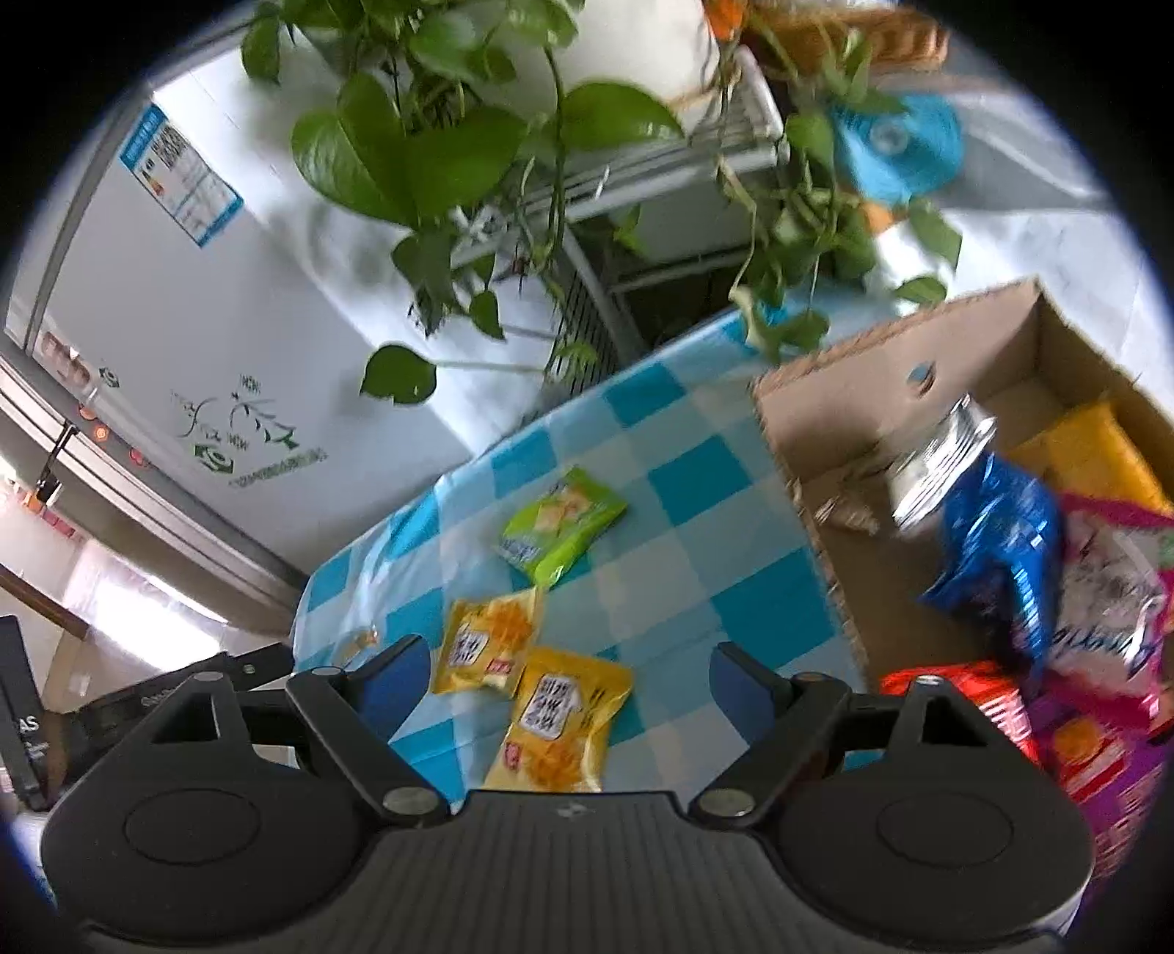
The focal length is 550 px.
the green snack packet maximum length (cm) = 8.2
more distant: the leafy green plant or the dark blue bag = leafy green plant
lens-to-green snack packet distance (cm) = 35.0
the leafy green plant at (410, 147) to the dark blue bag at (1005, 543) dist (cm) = 30.0
